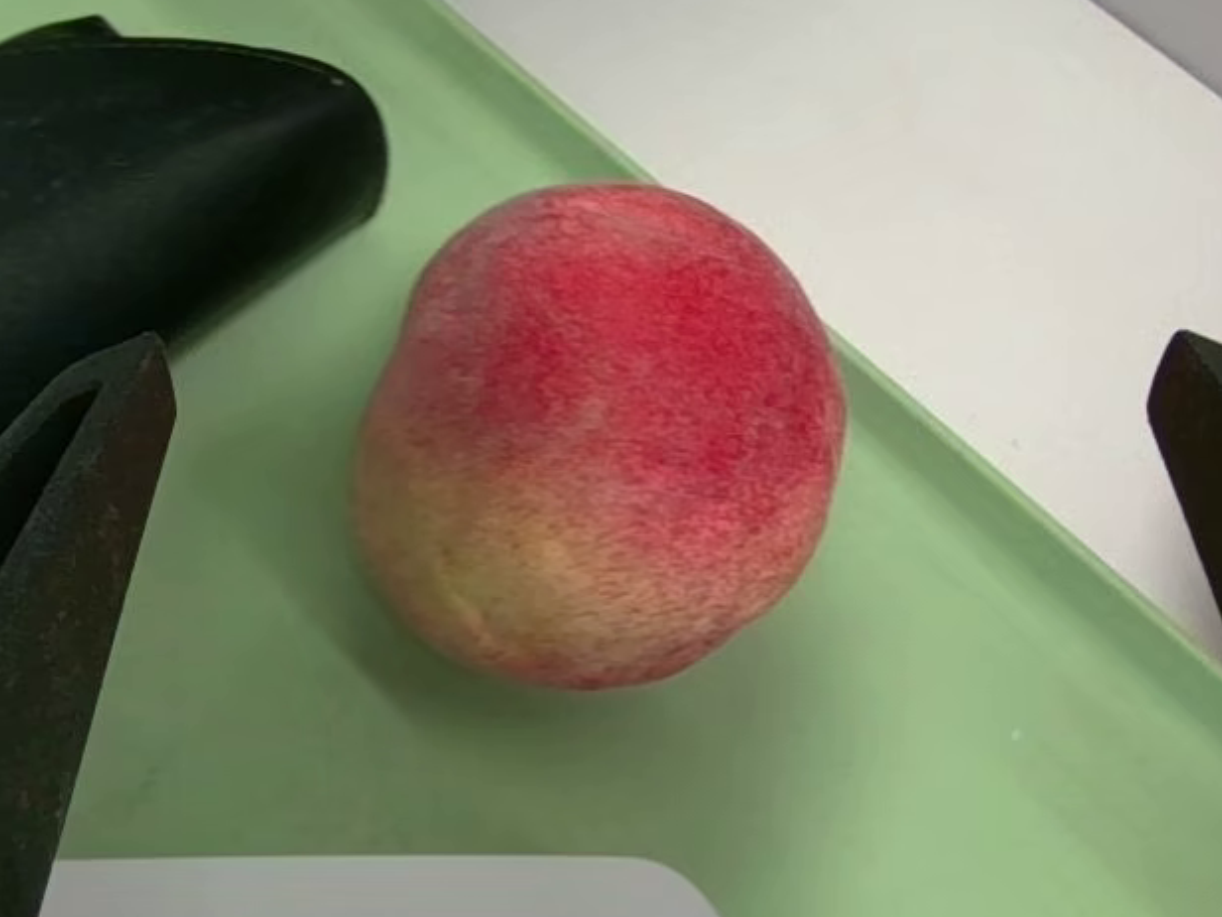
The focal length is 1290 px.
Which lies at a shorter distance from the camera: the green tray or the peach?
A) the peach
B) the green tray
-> A
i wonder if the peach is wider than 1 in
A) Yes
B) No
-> A
